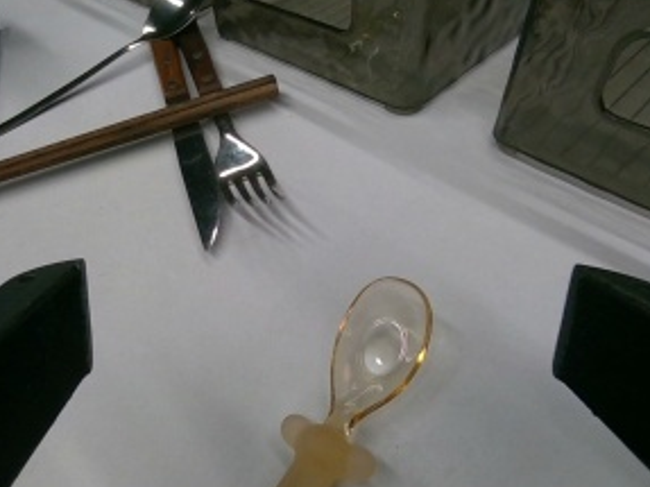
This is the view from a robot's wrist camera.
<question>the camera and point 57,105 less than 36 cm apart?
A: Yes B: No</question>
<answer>A</answer>
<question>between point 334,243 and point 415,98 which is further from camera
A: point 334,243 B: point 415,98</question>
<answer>B</answer>
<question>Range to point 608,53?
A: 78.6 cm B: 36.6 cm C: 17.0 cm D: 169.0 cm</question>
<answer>C</answer>
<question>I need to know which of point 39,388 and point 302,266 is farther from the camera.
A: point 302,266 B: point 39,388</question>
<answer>A</answer>
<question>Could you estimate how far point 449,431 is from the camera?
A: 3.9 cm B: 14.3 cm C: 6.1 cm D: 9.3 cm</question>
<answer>B</answer>
